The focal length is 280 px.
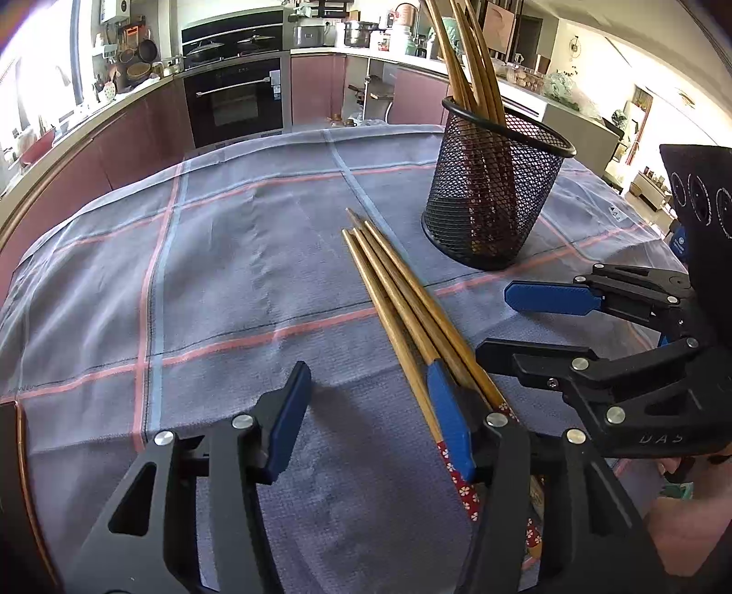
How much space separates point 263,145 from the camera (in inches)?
10.11

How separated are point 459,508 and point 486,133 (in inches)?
7.05

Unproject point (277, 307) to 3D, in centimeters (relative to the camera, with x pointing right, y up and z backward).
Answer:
(-5.0, -0.6, -14.8)

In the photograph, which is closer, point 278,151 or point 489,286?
point 489,286

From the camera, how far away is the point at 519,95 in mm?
537

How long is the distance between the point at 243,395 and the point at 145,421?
0.057 m

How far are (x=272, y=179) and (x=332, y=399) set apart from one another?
19.6 centimetres

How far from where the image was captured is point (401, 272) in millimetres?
168

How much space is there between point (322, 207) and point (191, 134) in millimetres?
2293

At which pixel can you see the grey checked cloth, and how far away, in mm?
(220, 283), 153 mm

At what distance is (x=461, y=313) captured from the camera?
157 mm

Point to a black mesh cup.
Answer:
(494, 201)

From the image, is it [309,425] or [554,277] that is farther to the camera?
[554,277]

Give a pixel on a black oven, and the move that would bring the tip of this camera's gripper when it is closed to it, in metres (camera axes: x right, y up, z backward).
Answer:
[238, 101], offset (-1.003, 1.528, -1.477)

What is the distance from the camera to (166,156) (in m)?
1.304

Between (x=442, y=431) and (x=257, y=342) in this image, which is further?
(x=257, y=342)

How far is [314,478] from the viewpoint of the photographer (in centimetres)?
9.7

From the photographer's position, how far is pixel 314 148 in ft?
0.870

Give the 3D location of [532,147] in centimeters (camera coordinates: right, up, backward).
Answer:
(8.1, 7.3, -10.9)

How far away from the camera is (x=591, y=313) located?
6.47 inches
